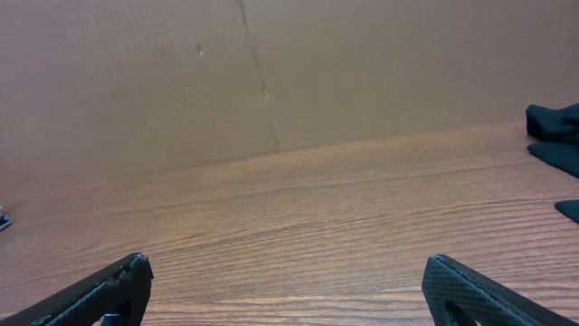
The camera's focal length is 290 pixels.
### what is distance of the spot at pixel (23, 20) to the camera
0.551 m

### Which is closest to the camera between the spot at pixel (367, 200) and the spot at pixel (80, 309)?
The spot at pixel (80, 309)

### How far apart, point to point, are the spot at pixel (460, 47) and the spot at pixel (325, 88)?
0.250 m

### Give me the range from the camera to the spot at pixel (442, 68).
0.542 m

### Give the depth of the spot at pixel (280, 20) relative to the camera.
0.523 m

